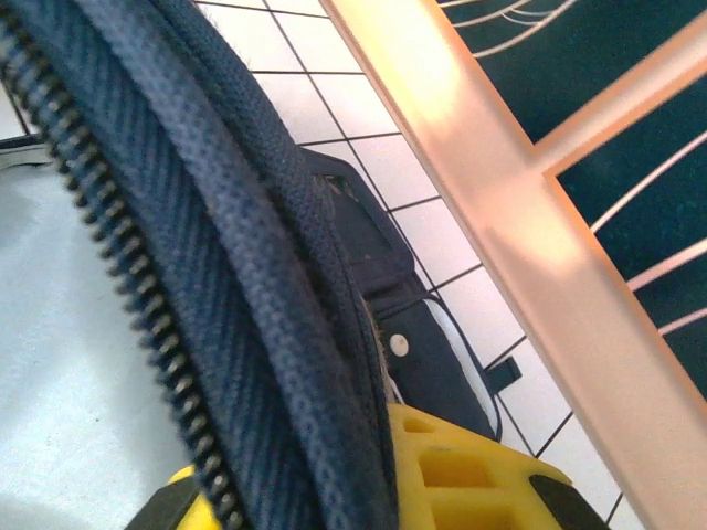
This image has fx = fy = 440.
Question: Estimate depth: the spot at pixel (441, 151).
Answer: 0.578 m.

Question: If you measured straight from the spot at pixel (525, 117) to the spot at pixel (485, 84) with a ruler, what would you get?
Answer: 0.064 m.

Question: Please report the distance between the lens and the spot at pixel (525, 117).
Answer: 0.495 m.

Question: How much distance separates the camera from the spot at pixel (158, 425)?
Answer: 0.268 m.

Question: The spot at pixel (601, 239) — depth?
Answer: 0.471 m.

Question: What's the camera's distance to the spot at pixel (485, 84)?
Answer: 0.515 m.

Question: depth from camera for the spot at pixel (425, 184)
Answer: 0.545 m.

Question: Compute the depth of the spot at pixel (458, 45) in camera coordinates.
Answer: 0.525 m.

